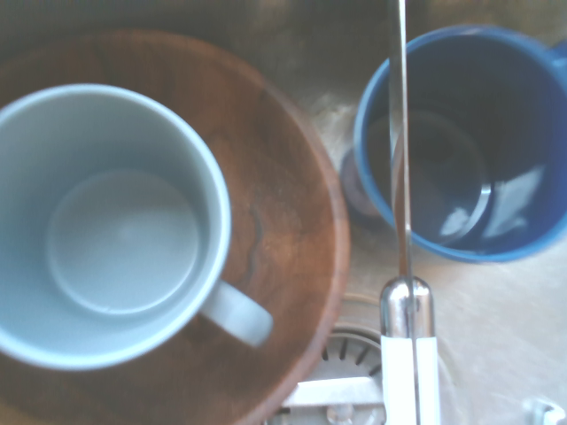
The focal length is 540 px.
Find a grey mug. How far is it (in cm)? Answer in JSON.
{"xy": [107, 220], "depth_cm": 26.5}
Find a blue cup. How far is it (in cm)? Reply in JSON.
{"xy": [460, 150], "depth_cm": 28.9}
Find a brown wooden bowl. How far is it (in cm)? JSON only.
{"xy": [284, 204], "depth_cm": 25.8}
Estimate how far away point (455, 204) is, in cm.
28.7
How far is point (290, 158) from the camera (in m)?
0.25
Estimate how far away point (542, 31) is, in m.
0.31
